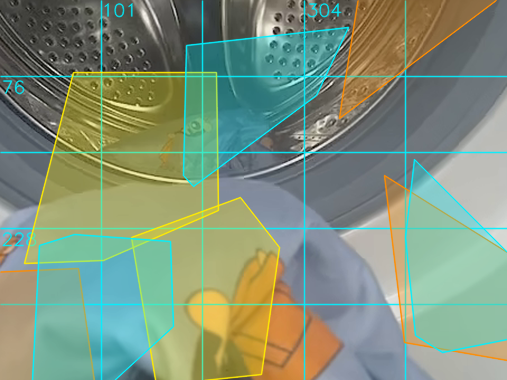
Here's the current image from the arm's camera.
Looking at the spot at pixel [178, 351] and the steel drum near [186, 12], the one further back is the steel drum near [186, 12].
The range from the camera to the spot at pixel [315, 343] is 104 mm.
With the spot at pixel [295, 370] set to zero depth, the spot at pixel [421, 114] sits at 217 mm.
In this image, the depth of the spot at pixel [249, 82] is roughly 637 mm.
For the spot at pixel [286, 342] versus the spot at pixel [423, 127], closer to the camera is the spot at pixel [286, 342].
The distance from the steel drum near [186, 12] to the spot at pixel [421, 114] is 348 mm.
